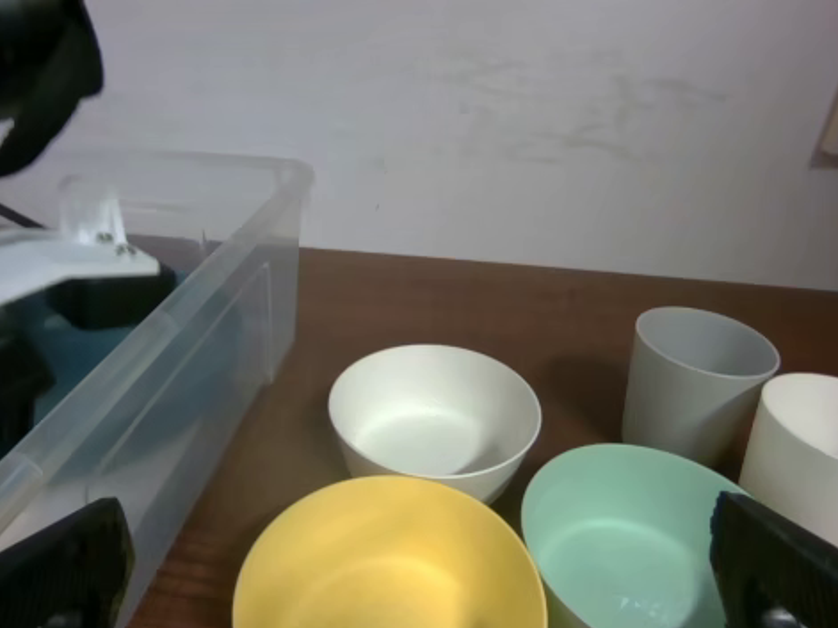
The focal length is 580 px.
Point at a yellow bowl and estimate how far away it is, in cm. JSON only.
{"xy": [386, 561], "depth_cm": 27.9}
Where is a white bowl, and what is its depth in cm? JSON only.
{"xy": [435, 410], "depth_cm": 38.0}
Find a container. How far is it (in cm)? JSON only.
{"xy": [130, 442], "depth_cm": 23.0}
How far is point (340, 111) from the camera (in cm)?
55.9
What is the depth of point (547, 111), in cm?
54.1
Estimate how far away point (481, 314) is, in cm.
51.8
